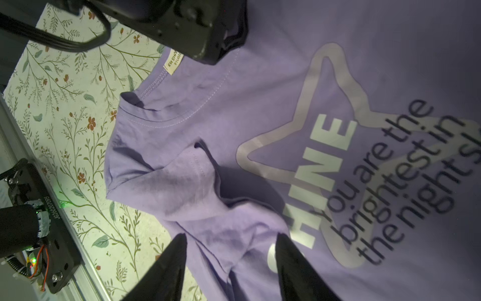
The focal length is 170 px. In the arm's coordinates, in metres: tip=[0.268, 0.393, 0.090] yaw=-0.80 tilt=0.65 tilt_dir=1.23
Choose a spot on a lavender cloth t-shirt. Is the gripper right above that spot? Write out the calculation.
Lavender cloth t-shirt: at (334, 115)
Going straight down, the gripper lands at: (252, 213)
Error right in the picture ≈ 0.074 m
Error up in the picture ≈ 0.082 m
Picture right, in the arm's axes = (cos(yaw), sin(yaw)) = (cos(-0.80), sin(-0.80)) = (0.697, -0.717)
Picture up, in the arm's axes = (-sin(yaw), cos(yaw)) = (0.717, 0.697)
Move = error right * picture right + error up * picture up = 0.074 * (0.697, -0.717) + 0.082 * (0.717, 0.697) = (0.110, 0.004) m
Goal = tip + move = (0.268, 0.393) + (0.110, 0.004) = (0.378, 0.397) m
Length of the move = sqrt(0.110^2 + 0.004^2) = 0.110 m
Lined up (within 0.02 m)? 0.110 >= 0.02, so no
